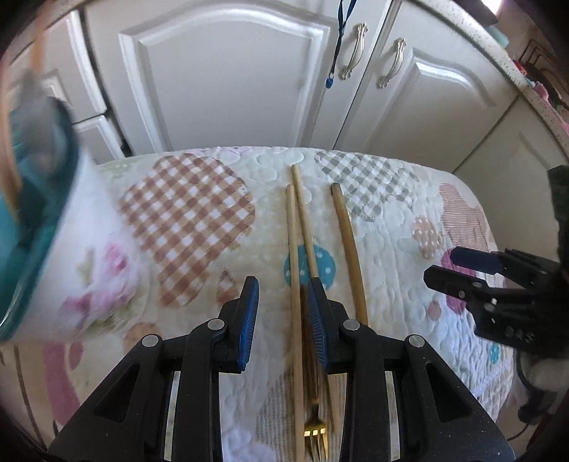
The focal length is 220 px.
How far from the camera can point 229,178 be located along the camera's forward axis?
0.195 meters

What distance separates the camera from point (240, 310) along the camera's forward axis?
0.090 metres

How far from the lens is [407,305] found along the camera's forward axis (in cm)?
16.6

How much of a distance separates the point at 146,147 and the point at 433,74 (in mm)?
585

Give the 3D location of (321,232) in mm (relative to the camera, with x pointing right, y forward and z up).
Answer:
(34, 185, 0)

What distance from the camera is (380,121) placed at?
376 mm

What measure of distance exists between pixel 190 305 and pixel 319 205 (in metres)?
0.138

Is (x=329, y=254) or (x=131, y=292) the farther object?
(x=329, y=254)

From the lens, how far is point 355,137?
0.420 m

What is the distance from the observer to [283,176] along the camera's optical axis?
0.204 metres

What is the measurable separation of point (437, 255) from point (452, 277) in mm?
83

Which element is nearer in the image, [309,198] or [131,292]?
[131,292]

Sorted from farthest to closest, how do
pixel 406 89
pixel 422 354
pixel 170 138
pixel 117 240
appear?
pixel 170 138, pixel 406 89, pixel 117 240, pixel 422 354

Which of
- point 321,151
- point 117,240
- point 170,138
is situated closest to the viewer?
point 117,240

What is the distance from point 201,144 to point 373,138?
14.49 inches

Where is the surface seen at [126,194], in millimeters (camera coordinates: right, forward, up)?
(-153, 175, 38)

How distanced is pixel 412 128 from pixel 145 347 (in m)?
0.545

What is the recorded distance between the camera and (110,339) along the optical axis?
4.71 inches

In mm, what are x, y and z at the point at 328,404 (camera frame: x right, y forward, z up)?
(35, 123, -127)

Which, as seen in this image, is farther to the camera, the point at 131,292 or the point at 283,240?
the point at 283,240

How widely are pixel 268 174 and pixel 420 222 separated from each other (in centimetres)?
17.1

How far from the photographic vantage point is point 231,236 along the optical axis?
17.3cm

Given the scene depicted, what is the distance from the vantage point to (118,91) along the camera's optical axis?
9.21 inches
